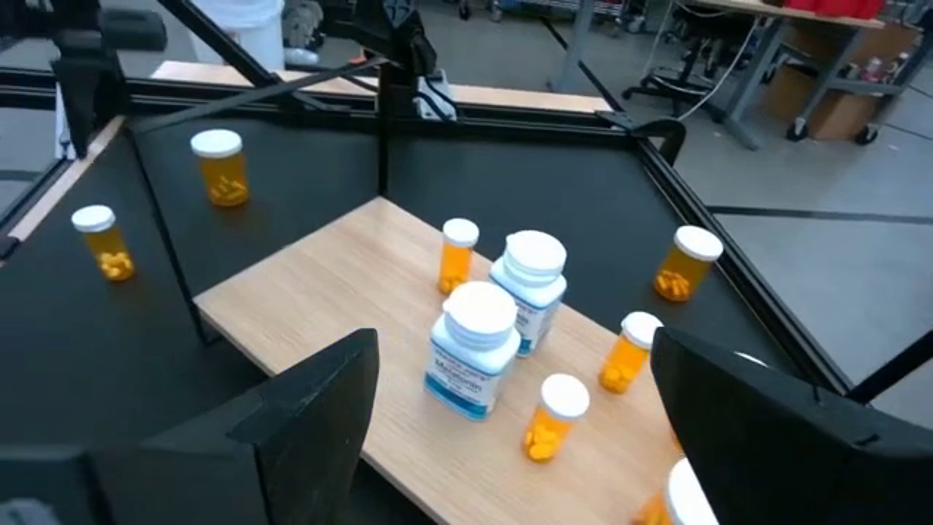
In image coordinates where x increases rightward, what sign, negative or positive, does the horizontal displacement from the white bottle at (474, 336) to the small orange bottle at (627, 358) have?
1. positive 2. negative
1
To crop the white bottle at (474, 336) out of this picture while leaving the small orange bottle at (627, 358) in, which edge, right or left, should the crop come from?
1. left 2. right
1
